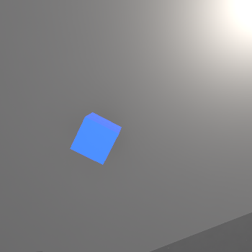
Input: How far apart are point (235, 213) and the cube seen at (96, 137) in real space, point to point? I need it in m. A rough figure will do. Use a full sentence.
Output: A string stretched from point (235, 213) to the cube seen at (96, 137) would measure 0.15 m.
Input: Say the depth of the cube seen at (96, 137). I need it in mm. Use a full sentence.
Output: The cube seen at (96, 137) has a depth from the camera of 165 mm.
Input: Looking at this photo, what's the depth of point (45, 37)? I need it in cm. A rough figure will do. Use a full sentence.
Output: Point (45, 37) sits 18 cm from the camera.
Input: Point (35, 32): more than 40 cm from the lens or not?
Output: no
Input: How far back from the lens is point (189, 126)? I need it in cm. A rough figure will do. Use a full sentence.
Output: The camera is separated from point (189, 126) by 19 cm.
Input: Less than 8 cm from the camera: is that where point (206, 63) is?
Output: no
